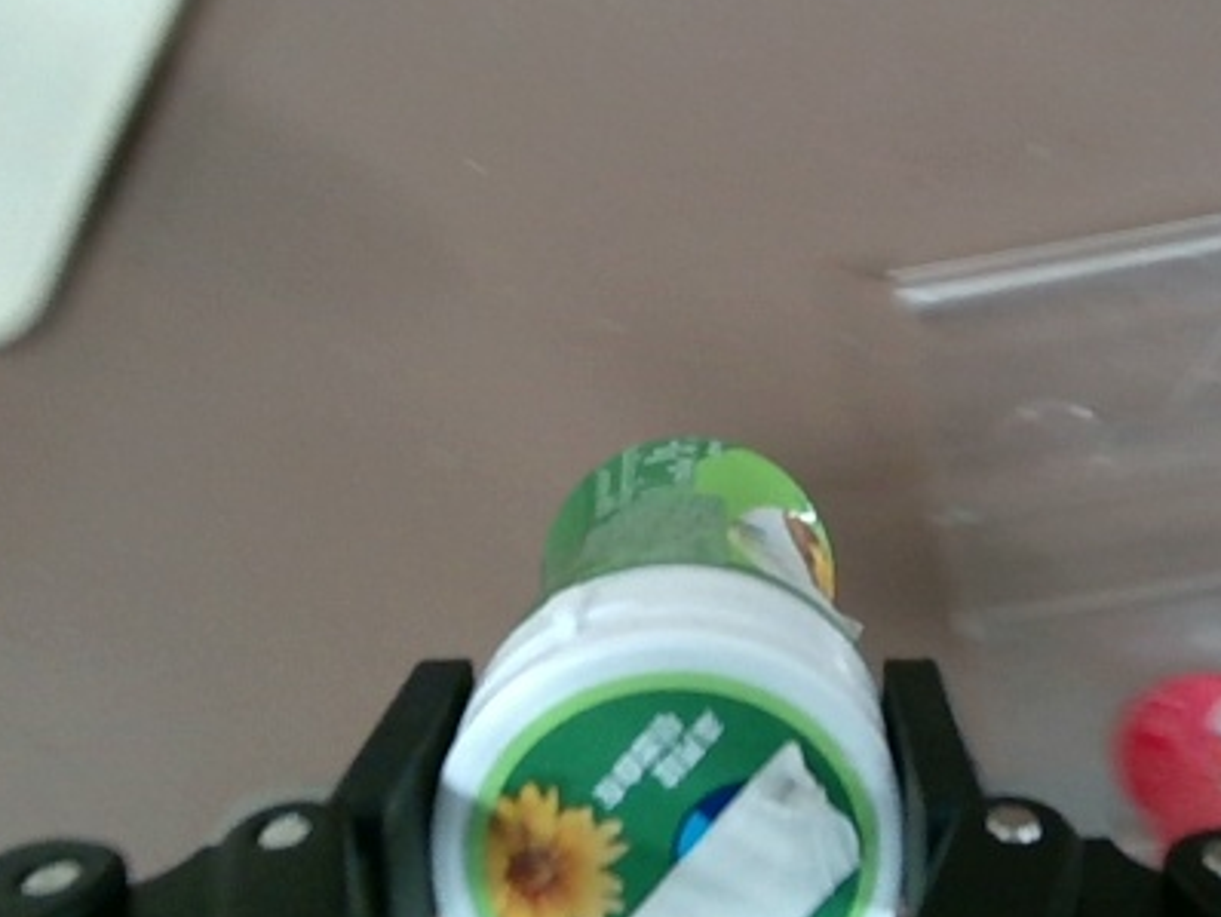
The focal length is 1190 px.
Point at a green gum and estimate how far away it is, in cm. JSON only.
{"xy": [664, 783], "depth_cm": 12.8}
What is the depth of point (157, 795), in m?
0.454
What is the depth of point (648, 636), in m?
0.129
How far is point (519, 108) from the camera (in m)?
0.390
